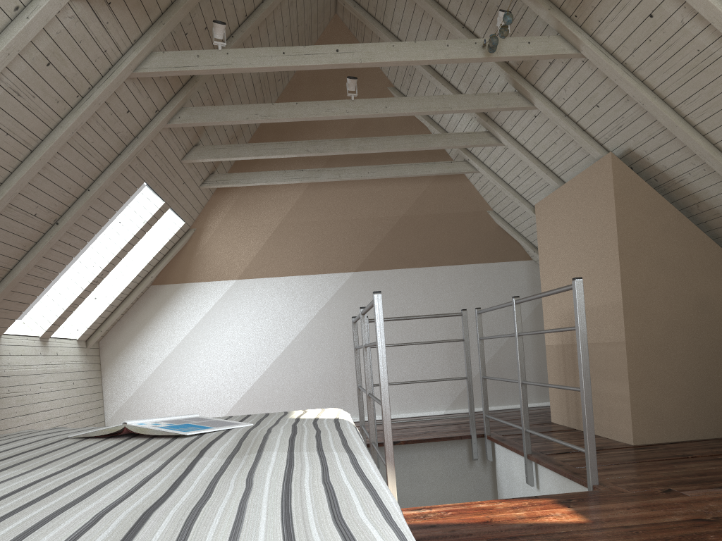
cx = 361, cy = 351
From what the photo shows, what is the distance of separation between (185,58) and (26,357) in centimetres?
223

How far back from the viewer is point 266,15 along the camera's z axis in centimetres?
330

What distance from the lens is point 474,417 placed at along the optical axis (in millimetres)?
4047

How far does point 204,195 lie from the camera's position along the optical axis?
4.71 meters

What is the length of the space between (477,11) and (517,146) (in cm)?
99

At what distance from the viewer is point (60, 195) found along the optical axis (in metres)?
3.02

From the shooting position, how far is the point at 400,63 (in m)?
2.78

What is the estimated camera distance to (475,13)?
10.4 ft

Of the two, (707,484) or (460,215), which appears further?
(460,215)

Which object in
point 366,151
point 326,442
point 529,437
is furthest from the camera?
point 366,151

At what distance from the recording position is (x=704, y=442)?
3.20 meters

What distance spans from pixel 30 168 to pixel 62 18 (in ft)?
2.17

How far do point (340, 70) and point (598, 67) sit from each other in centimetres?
212

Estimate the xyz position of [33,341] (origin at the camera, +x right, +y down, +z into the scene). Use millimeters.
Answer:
(-2122, -63, 4017)

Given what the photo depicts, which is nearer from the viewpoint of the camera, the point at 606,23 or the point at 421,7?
the point at 606,23

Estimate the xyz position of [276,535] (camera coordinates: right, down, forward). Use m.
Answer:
(-0.07, 0.14, 0.48)

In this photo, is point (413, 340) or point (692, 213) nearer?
point (692, 213)

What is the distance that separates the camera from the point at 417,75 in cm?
414

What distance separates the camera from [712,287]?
3.27 metres

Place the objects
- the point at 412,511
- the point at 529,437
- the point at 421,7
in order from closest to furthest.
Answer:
the point at 412,511 < the point at 529,437 < the point at 421,7

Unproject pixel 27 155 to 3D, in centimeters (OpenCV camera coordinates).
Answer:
(-139, -81, 257)

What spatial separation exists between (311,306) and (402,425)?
131cm

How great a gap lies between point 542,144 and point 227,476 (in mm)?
3583
